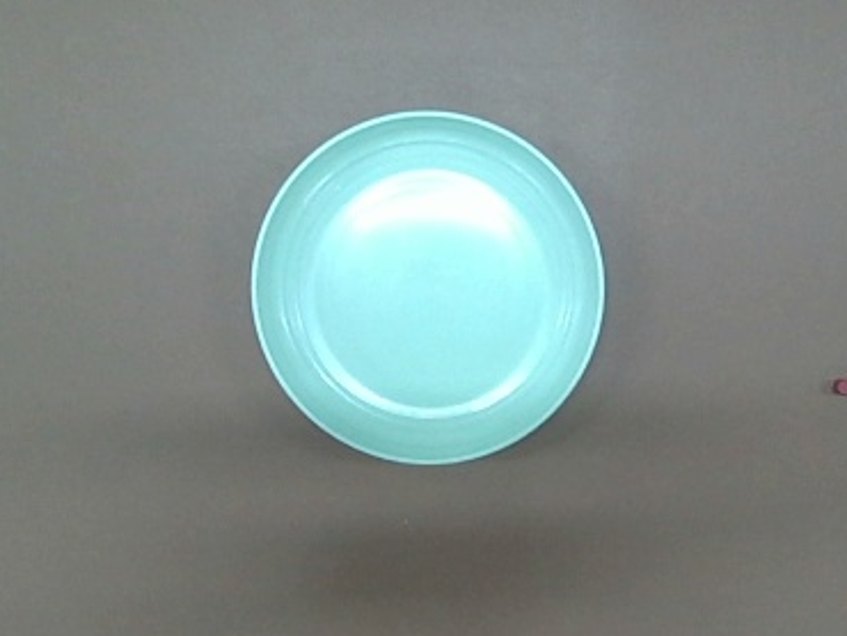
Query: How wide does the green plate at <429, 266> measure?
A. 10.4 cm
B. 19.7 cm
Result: B.
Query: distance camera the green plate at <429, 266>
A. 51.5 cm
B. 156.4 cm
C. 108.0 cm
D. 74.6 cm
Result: A.
